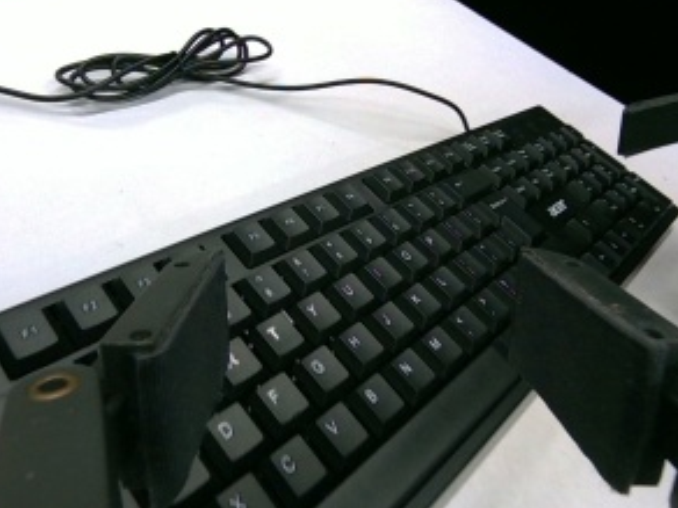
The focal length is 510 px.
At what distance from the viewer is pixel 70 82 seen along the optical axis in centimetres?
25.4

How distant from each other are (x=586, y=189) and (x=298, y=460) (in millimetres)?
261

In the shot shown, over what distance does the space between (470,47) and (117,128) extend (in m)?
0.360

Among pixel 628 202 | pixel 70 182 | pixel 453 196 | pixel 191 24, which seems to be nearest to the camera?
pixel 70 182

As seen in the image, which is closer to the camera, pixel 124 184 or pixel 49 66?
pixel 124 184

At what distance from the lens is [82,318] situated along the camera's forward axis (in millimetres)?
157

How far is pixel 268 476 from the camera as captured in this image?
147 mm

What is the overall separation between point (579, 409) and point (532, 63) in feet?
1.657

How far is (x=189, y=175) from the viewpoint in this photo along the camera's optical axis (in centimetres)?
25.0

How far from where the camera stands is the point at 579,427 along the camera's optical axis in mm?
82

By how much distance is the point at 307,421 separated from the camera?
0.165 metres

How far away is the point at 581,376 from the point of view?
0.082m

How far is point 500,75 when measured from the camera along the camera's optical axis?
0.459 metres

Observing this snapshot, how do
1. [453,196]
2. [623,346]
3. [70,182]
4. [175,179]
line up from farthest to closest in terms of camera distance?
1. [453,196]
2. [175,179]
3. [70,182]
4. [623,346]

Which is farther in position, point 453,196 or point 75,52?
point 75,52

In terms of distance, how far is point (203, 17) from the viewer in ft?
1.204

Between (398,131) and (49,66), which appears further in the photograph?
(398,131)

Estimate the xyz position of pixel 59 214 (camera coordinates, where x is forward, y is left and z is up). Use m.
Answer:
(0.210, 0.118, 0.017)

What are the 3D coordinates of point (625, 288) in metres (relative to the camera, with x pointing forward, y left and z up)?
(0.295, -0.167, -0.020)

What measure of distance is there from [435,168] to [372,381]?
143mm

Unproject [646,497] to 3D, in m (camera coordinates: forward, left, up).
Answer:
(0.202, -0.123, -0.097)

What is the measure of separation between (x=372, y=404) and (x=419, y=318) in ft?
0.153
